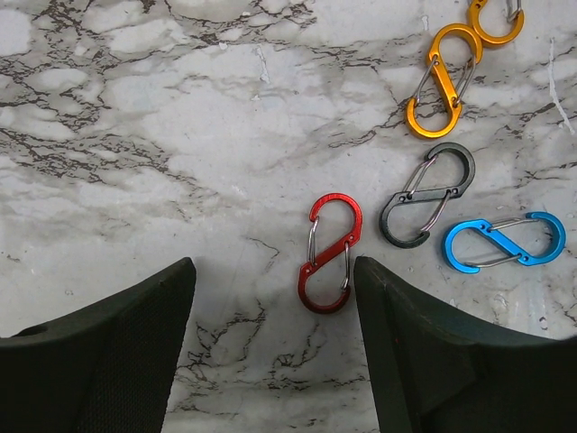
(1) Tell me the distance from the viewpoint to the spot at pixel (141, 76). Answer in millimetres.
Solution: The spot at pixel (141, 76) sits about 155 mm away.
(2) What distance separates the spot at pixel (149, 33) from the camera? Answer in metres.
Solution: Approximately 0.155 m.
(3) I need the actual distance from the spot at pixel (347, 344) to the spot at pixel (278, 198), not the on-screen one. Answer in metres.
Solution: My estimate is 0.070 m.
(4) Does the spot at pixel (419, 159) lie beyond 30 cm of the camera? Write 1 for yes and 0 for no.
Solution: 0
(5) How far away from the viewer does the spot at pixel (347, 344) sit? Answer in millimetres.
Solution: About 152 mm.
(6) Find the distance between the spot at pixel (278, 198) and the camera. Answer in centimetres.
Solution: Roughly 15.4 cm.
